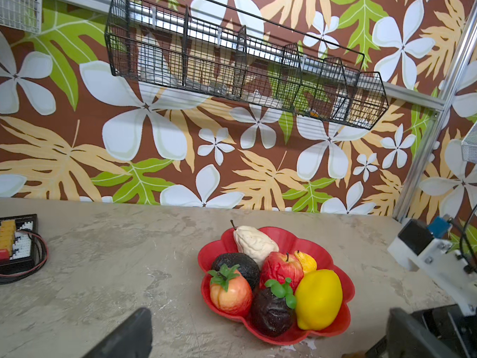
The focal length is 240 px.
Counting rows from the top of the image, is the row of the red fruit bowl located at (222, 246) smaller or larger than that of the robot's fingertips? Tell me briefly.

The row number is smaller for the red fruit bowl located at (222, 246).

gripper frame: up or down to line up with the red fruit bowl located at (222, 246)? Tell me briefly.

Move down.

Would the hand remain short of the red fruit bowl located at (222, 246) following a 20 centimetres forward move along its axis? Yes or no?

Yes.

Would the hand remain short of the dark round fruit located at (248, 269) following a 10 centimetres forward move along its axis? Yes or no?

Yes.

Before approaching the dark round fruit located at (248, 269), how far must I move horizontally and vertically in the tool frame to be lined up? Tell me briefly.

Move 2.9 centimetres left and 18.6 centimetres down.

